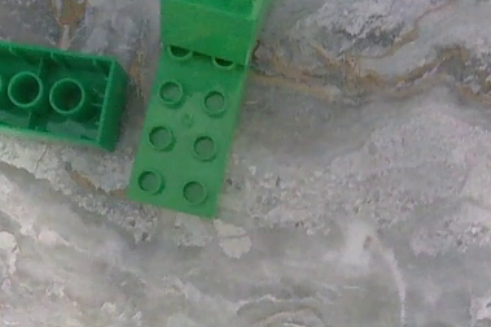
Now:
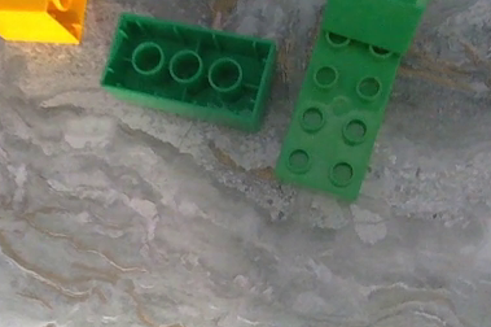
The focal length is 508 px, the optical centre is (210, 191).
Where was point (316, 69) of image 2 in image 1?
[160, 85]
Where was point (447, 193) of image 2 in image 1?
[307, 201]
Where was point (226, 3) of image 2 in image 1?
[73, 15]
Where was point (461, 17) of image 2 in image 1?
[311, 20]
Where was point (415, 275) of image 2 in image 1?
[281, 286]
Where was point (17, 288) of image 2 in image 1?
out of view
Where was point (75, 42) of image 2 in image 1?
out of view
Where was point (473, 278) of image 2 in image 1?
[337, 284]
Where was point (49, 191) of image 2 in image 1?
out of view
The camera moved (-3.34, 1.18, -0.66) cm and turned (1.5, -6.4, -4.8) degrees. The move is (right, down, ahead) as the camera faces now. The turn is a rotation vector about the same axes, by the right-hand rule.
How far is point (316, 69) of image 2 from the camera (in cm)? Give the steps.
Match in image 1: (160, 85)
Lens distortion: small
Corrected for the turn = (160, 85) rotated by (-1.5, 6.4, 4.8) degrees = (225, 98)
Disparity in x = 225 - 316 = -91 px
Pixels from centre = 225 - 210 = 15 px
Depth = (focal length * move right - pixels from centre * move ahead) / disparity = (508 * (-3.34) - 15 * (-0.66)) / (-91) = (-1696.72 - (-9.9)) / (-91) = -1686.82 / (-91) = 18.5 cm
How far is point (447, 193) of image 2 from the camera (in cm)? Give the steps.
Match in image 1: (307, 201)
Lens distortion: small
Corrected for the turn = (307, 201) rotated by (-1.5, 6.4, 4.8) degrees = (366, 226)
Disparity in x = 366 - 447 = -81 px
Pixels from centre = 366 - 210 = 156 px
Depth = (focal length * move right - pixels from centre * move ahead) / disparity = (508 * (-3.34) - 156 * (-0.66)) / (-81) = (-1696.72 - (-102.96)) / (-81) = -1593.76 / (-81) = 19.7 cm
